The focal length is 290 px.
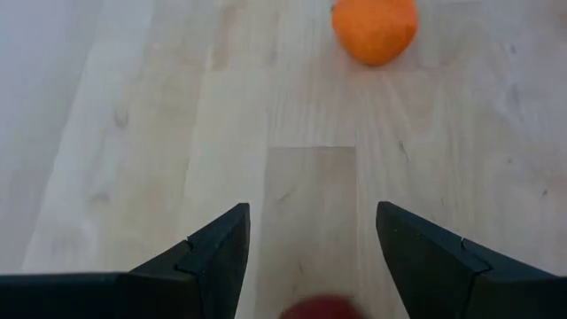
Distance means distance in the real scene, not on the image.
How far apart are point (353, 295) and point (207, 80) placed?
146 mm

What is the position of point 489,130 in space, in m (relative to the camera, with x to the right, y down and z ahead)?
(0.100, -0.016, 0.139)

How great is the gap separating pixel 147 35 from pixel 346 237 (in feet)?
0.62

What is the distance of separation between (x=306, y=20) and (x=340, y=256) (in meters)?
0.14

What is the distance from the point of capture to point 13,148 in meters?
0.19

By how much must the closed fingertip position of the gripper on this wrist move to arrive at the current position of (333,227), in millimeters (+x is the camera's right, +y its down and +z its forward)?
(13, 12, 30)

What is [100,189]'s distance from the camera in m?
0.17

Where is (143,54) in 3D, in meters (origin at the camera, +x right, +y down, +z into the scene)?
(-0.098, -0.074, 0.195)

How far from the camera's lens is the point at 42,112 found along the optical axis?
19.8 cm

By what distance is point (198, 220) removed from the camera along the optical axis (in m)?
0.15

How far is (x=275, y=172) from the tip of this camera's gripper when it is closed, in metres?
0.05

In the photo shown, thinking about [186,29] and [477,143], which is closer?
[477,143]

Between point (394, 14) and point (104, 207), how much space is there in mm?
189

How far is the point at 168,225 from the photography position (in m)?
0.16

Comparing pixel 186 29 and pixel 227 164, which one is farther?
pixel 186 29

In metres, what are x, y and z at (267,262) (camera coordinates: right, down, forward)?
(-0.009, 0.049, 0.140)

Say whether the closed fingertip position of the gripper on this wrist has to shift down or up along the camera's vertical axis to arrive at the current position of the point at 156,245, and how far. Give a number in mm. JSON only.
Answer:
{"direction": "down", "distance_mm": 25}

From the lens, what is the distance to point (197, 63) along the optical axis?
0.18 m

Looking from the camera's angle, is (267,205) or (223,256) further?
(267,205)

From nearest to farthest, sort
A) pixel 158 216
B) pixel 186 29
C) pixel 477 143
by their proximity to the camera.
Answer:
pixel 477 143 < pixel 158 216 < pixel 186 29

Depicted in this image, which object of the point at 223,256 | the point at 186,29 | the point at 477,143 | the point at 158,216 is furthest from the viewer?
the point at 186,29

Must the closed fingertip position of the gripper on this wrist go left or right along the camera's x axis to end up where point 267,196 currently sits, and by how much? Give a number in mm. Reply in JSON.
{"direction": "left", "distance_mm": 20}

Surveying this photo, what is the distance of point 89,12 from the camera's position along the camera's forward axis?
0.715 feet

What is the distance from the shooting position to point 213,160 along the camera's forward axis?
0.531ft

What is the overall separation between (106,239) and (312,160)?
4.86 inches

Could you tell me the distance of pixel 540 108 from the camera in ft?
0.45

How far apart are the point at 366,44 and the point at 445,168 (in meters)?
0.07
